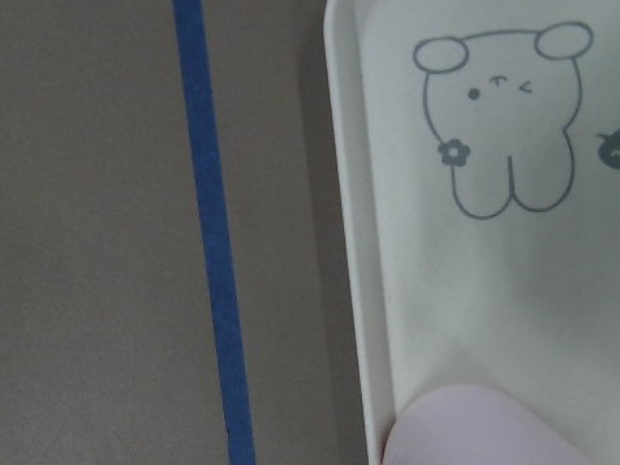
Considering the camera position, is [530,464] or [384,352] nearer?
[530,464]

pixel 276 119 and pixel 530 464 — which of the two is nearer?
pixel 530 464

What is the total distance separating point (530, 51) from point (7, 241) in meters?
0.196

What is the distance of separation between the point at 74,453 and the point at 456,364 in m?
0.148

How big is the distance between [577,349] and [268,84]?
14.4 cm

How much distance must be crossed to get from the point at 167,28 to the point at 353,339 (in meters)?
0.127

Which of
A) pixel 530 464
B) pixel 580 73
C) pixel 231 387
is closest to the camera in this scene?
pixel 530 464

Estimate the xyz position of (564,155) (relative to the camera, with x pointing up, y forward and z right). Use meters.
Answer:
(0.026, 0.206, 0.087)

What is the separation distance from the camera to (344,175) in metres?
0.206

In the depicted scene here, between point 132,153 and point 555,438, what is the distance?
0.552 ft

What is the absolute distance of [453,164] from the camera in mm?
208

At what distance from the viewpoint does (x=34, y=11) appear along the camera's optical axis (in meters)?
0.214

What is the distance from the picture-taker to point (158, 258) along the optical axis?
0.220 metres

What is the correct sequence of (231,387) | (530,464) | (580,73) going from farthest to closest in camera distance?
(231,387) → (580,73) → (530,464)

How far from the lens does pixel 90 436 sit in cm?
23.0

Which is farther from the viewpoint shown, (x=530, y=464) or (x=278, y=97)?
(x=278, y=97)

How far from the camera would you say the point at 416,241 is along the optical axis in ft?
0.696

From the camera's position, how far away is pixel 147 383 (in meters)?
0.226

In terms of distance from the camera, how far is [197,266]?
220 mm

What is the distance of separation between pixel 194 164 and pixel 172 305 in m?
0.052

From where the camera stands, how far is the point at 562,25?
20.1 cm

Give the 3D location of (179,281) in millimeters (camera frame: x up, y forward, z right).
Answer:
(-18, 221, -47)

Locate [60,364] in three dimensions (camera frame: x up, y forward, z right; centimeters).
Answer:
(-4.9, 22.7, -9.3)
